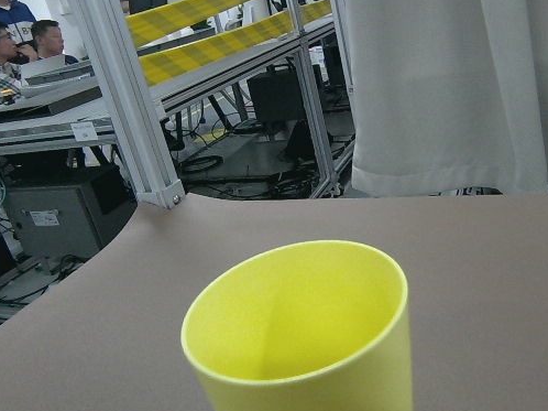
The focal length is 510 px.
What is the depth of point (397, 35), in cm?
96.0
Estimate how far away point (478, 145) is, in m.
0.997
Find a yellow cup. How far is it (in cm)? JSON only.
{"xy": [295, 339], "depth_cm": 21.3}
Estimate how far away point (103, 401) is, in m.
0.276
